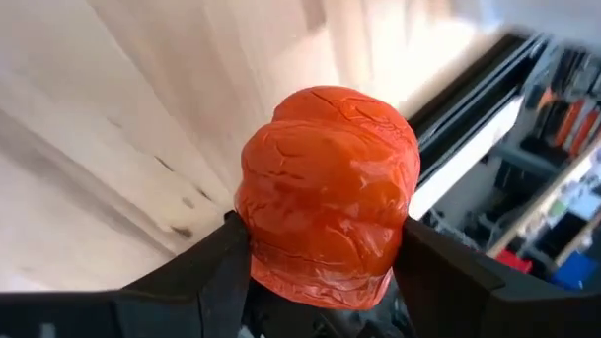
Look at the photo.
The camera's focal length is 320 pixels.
Q: Quick one: depth of the surface at (323,283)?
[1] 8.7 cm [2] 4.9 cm
A: [1] 8.7 cm
Q: Quick one: depth of the surface at (133,8)?
[1] 17.1 cm [2] 11.4 cm
A: [2] 11.4 cm
Q: Quick one: depth of the surface at (229,178)?
[1] 18.4 cm [2] 34.0 cm
A: [1] 18.4 cm
Q: Quick one: depth of the surface at (151,266)?
[1] 38.9 cm [2] 26.6 cm [3] 18.1 cm [4] 12.4 cm
A: [3] 18.1 cm
Q: Quick one: depth of the surface at (507,116)?
[1] 4.9 cm [2] 9.7 cm [3] 37.5 cm [4] 19.1 cm
A: [3] 37.5 cm
Q: Quick one: depth of the surface at (230,291)?
[1] 7.7 cm [2] 3.7 cm
A: [1] 7.7 cm
